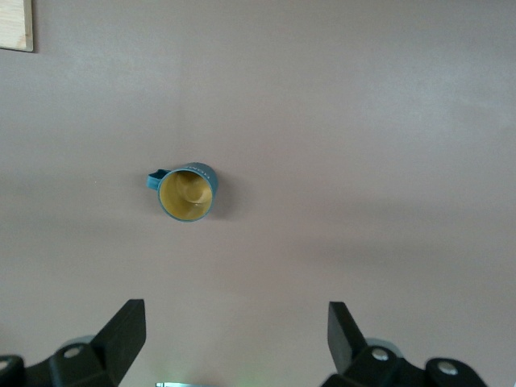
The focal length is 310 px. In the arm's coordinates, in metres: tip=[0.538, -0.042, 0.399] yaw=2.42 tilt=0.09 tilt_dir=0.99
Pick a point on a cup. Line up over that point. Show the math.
Cup: pixel (187, 189)
Where the gripper would land: (248, 181)
Offset right in the picture ≈ -0.108 m
Offset up in the picture ≈ -0.010 m
Picture right, in the arm's axes = (cos(yaw), sin(yaw)) = (cos(2.42), sin(2.42)) = (-0.751, 0.661)
Picture up, in the arm's axes = (-sin(yaw), cos(yaw)) = (-0.661, -0.751)
Move = offset right × picture right + offset up × picture up = -0.108 × (-0.751, 0.661) + (-0.010) × (-0.661, -0.751) = (0.088, -0.064) m
Goal = tip + move = (0.538, -0.042) + (0.088, -0.064) = (0.626, -0.106) m
Length of the move = √(0.088² + (-0.064)²) = 0.109 m
Already lined up (within 0.02 m)? 0.109 ≥ 0.02, so no
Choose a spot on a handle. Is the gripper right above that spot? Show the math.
Handle: pixel (155, 177)
Where the gripper would land: (248, 181)
Offset right in the picture ≈ -0.143 m
Offset up in the picture ≈ 0.020 m
Picture right, in the arm's axes = (cos(yaw), sin(yaw)) = (cos(2.42), sin(2.42)) = (-0.751, 0.661)
Picture up, in the arm's axes = (-sin(yaw), cos(yaw)) = (-0.661, -0.751)
Move = offset right × picture right + offset up × picture up = -0.143 × (-0.751, 0.661) + 0.020 × (-0.661, -0.751) = (0.094, -0.110) m
Goal = tip + move = (0.538, -0.042) + (0.094, -0.110) = (0.632, -0.152) m
Length of the move = √(0.094² + (-0.110)²) = 0.145 m
Lined up (within 0.02 m)? 0.145 ≥ 0.02, so no
